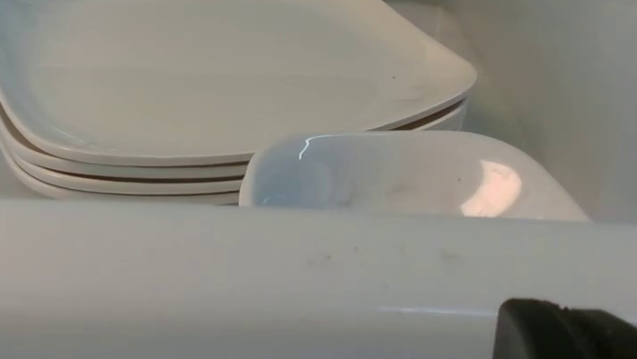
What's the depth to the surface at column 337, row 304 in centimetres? 13.1 cm
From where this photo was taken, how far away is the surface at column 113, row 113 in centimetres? 39.4 cm
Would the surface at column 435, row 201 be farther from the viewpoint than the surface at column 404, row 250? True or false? True
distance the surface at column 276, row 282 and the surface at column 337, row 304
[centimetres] 1.0 cm
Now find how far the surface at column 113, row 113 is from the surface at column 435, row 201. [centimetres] 16.6 cm
